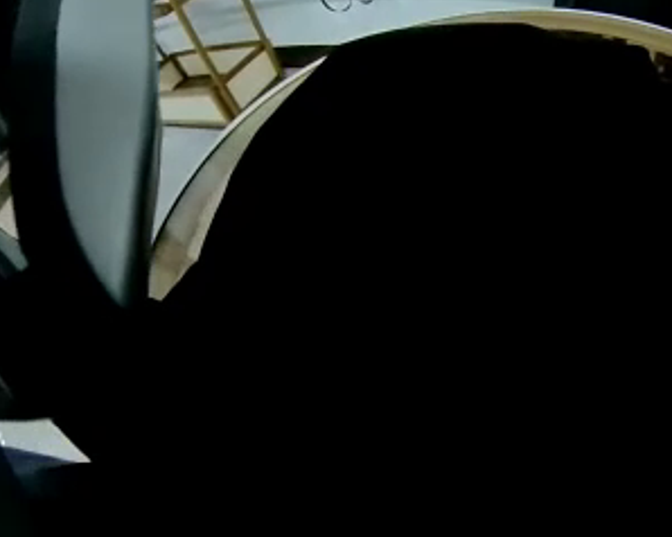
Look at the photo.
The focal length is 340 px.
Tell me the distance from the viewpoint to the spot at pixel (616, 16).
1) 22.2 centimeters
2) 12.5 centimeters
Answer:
1)
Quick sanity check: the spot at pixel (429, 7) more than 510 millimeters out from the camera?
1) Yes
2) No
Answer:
1)
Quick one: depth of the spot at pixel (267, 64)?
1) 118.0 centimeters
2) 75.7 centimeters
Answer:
1)
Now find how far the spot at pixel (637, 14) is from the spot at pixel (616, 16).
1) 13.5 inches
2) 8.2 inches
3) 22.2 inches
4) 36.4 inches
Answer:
1)
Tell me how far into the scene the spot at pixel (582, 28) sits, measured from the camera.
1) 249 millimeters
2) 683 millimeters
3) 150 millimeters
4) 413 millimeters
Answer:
1)
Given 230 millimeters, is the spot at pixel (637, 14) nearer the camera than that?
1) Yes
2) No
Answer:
2)
